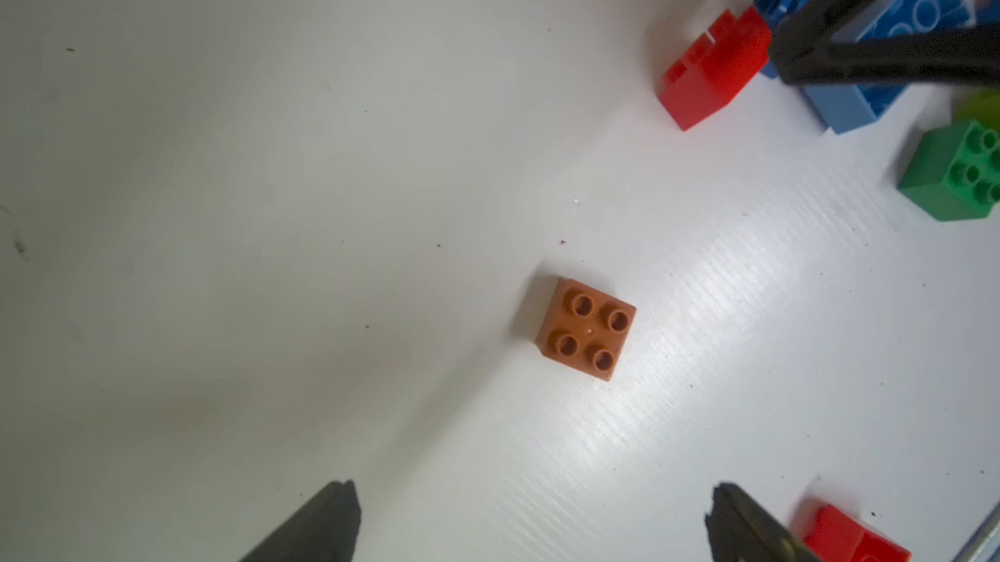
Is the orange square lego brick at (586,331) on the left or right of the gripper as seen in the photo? right
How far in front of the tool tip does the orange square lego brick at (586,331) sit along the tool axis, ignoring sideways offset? 7 cm
